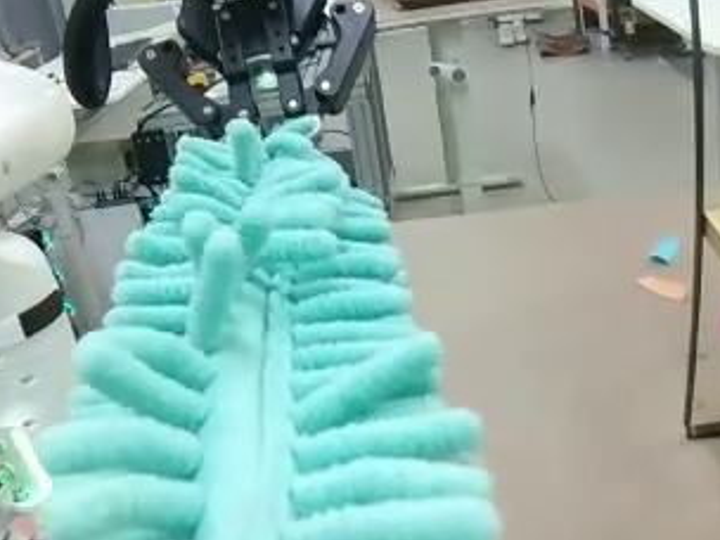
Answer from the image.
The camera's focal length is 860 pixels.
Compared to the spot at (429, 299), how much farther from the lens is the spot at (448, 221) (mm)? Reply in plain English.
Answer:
Something like 147 millimeters.
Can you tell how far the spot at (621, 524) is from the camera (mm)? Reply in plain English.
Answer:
480 millimeters.
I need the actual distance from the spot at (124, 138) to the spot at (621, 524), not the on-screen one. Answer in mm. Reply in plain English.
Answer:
About 2123 millimeters, straight-line.
